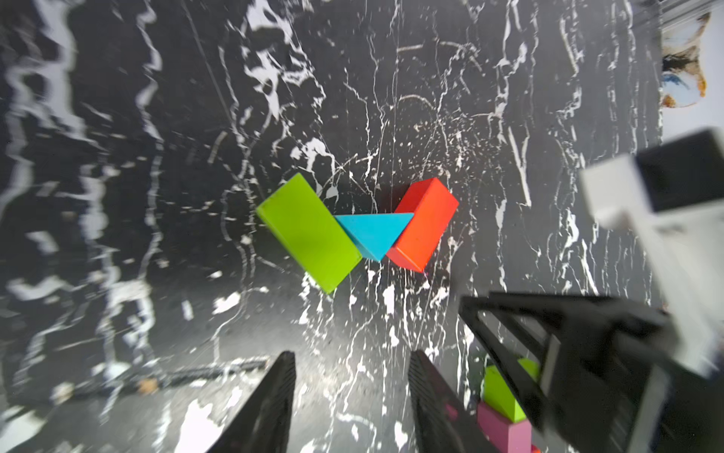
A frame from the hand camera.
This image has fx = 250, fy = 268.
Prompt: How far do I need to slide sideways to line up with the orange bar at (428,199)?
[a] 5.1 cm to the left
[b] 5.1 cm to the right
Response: [b] 5.1 cm to the right

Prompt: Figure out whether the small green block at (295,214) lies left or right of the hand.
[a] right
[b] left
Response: [b] left

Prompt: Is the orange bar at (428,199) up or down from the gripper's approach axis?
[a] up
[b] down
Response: [a] up

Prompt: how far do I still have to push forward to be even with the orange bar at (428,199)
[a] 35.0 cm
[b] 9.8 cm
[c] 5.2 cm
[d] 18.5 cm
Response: [b] 9.8 cm

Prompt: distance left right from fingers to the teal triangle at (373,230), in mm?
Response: 12 mm to the right

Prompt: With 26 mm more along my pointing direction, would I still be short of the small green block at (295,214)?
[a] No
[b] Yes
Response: [b] Yes

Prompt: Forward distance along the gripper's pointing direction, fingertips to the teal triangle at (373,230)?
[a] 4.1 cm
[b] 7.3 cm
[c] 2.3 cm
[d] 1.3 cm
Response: [b] 7.3 cm

